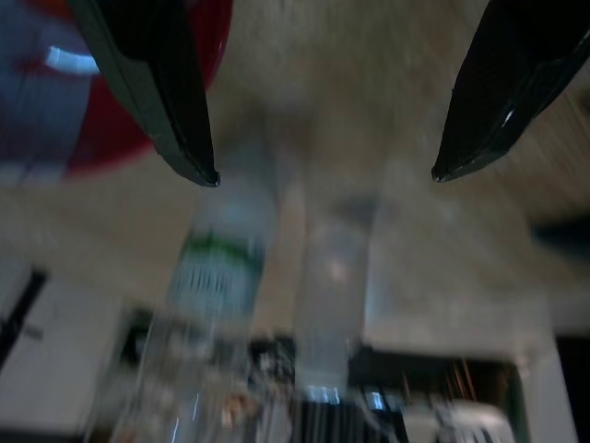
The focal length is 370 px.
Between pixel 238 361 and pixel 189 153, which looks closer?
pixel 189 153

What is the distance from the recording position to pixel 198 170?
9.1 centimetres

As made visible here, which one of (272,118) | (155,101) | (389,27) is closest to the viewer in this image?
(155,101)

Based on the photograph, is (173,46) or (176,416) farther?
(176,416)

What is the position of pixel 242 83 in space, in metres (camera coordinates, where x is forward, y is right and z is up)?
(0.177, -0.025, 0.070)

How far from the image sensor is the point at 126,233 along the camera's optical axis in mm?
352

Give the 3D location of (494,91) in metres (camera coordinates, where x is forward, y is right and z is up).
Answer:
(0.076, 0.043, 0.029)

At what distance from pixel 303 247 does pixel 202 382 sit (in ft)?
0.47

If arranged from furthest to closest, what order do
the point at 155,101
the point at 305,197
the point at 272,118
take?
the point at 305,197 → the point at 272,118 → the point at 155,101

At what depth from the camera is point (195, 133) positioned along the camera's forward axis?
0.09 metres

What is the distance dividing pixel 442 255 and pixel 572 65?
25.3 cm

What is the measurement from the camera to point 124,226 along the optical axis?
33.9 cm

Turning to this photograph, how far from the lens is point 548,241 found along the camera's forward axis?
25.9cm

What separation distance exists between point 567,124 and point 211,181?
0.17 metres

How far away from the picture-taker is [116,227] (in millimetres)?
344

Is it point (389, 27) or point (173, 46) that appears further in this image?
point (389, 27)

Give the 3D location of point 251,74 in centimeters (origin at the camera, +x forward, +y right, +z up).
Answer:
(17.1, -2.0, 7.2)

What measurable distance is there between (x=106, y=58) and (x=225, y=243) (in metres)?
0.19

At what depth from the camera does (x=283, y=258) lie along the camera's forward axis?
0.34 m

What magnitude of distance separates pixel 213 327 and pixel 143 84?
0.18 metres

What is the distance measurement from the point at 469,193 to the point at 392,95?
0.09 metres

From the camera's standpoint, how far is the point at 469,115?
87 mm

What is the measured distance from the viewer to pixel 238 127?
0.20m
